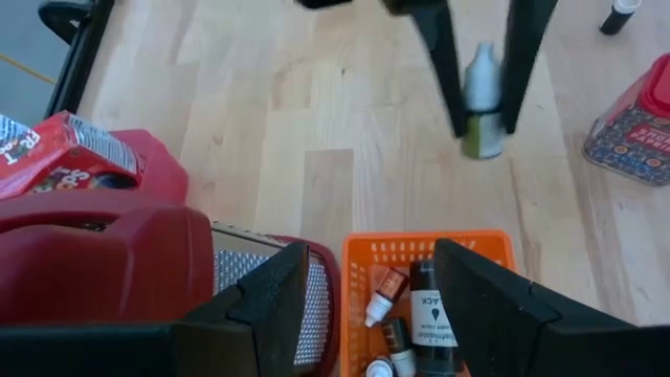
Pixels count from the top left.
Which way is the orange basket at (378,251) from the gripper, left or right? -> right
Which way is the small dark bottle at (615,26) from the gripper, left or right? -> right
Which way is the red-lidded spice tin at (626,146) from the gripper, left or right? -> right
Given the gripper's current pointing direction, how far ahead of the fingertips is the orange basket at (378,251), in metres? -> 0.129
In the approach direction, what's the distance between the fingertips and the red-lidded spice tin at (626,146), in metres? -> 0.154
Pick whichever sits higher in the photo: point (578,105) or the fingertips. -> point (578,105)
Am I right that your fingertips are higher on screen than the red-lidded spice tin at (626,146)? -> no
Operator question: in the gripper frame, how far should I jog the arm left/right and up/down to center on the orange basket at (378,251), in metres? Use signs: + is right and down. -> (0.020, 0.074)
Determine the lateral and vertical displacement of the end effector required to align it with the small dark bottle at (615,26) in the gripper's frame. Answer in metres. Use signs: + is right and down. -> (0.247, -0.094)
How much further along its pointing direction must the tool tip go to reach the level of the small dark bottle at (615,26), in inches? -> 9.9
